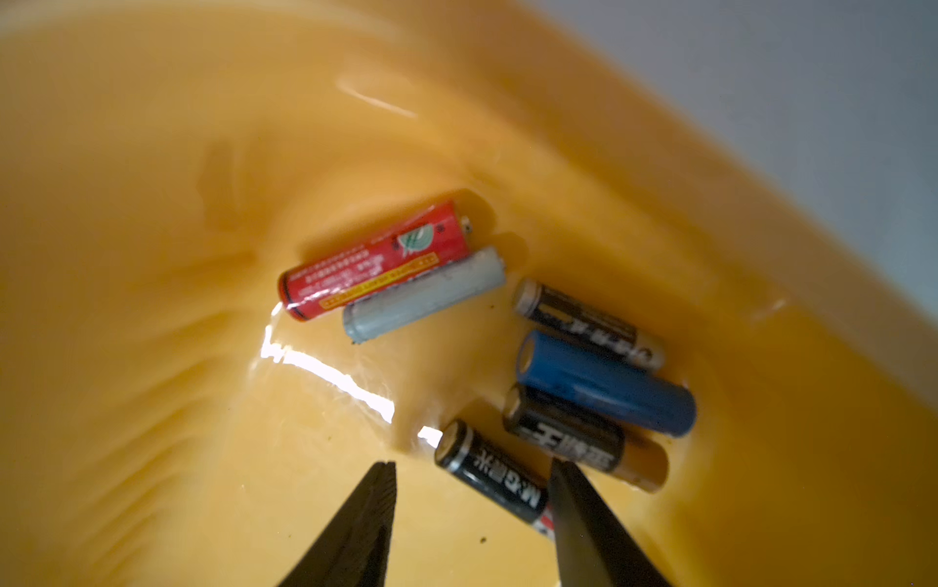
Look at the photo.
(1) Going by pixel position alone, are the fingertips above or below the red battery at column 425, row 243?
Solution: below
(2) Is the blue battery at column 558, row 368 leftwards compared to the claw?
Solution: no
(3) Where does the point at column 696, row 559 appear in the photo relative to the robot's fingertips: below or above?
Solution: below
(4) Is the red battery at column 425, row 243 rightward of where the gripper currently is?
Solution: no
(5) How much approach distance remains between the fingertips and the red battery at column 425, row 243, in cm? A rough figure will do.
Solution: approx. 1 cm
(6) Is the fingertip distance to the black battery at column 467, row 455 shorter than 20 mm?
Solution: yes
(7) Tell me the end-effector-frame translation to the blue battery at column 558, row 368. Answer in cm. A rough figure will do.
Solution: 2 cm to the right, 3 cm up, 1 cm forward
